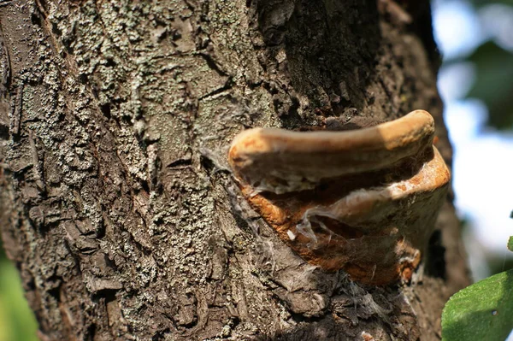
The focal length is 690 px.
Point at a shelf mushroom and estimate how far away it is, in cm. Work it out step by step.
Pixel: (348, 192)
Opposite edges: (232, 168), (439, 209)
Span in pixels = sqrt((439 - 232)**2 + (209 - 168)**2) = 211 px
Real span ~ 7.5 cm
Distance from the camera = focal length * real span / span in pixels = 690 * 7.5 / 211 = 24.5 cm
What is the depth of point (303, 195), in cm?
24.5
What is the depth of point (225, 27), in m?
0.26
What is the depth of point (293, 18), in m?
0.27
